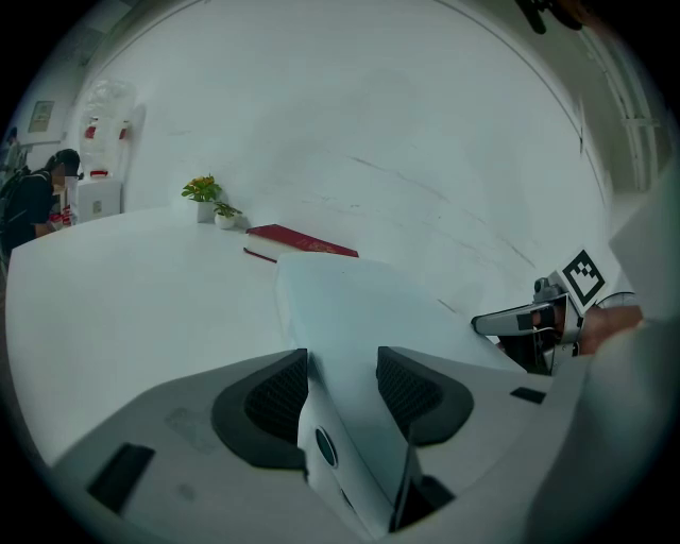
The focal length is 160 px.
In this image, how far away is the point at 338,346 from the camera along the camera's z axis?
0.354 feet

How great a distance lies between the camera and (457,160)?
0.394m

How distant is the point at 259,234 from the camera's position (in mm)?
330

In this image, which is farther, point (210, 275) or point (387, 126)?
point (387, 126)

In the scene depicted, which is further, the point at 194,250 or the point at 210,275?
the point at 194,250

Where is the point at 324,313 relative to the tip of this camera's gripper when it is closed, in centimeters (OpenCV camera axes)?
(-2.2, -1.8, 1.7)

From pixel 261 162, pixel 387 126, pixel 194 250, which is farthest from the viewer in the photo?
pixel 261 162

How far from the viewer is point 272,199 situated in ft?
1.476

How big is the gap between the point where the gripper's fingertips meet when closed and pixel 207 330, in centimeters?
17.1

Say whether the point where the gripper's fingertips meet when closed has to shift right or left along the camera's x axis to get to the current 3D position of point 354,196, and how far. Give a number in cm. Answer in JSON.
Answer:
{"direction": "right", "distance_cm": 2.9}

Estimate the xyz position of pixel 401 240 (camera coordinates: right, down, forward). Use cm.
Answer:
(19.1, -9.8, 49.4)

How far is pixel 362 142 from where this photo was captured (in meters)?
0.391

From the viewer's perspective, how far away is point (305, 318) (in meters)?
0.118

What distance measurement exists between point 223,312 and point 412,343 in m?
0.226

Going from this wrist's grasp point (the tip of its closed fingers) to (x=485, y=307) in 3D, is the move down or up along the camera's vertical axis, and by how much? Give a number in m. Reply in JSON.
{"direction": "down", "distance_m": 0.115}

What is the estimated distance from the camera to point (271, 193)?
44.4 cm

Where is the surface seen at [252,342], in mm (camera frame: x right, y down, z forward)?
(-106, 85, 166)

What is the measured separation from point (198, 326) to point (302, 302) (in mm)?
144

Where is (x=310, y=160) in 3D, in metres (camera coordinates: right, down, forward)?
(-0.091, -0.323, 0.411)

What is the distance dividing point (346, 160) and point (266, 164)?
9.68 inches

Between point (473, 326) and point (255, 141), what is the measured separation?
69.1 centimetres

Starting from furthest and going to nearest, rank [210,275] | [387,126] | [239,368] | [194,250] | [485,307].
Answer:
[485,307] > [387,126] > [194,250] > [210,275] > [239,368]

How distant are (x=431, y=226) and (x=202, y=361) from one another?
612 millimetres

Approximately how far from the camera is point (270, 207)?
459 mm

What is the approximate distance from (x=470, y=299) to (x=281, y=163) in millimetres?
863

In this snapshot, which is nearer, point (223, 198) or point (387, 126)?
point (387, 126)

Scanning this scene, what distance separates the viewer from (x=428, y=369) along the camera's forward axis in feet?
0.208
